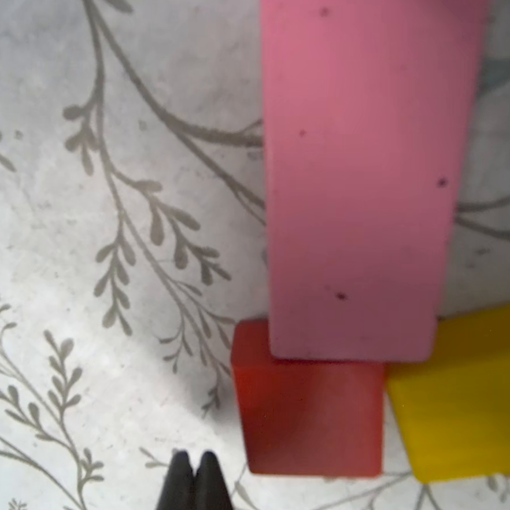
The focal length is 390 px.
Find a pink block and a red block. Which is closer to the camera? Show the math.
Pink block: at (375, 21), depth: about 5.1 cm
Red block: at (310, 407), depth: about 7.9 cm
Depths: 5.1 < 7.9
Closer: pink block
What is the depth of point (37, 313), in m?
0.100
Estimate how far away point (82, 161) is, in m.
0.081
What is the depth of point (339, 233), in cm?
6.3
